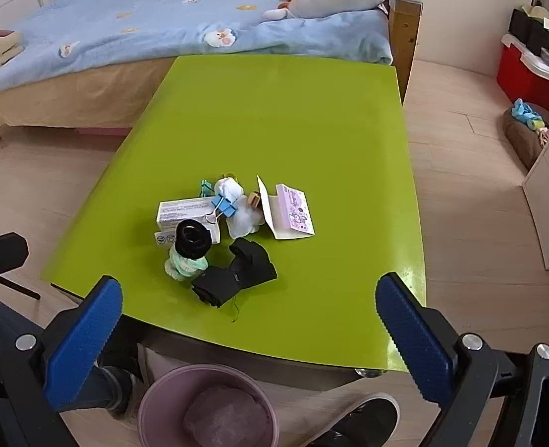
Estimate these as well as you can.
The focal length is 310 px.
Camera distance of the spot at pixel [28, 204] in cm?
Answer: 89.4 cm
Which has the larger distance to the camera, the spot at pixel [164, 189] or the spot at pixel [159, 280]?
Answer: The spot at pixel [164, 189]
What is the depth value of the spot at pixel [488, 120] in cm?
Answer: 108.1 cm
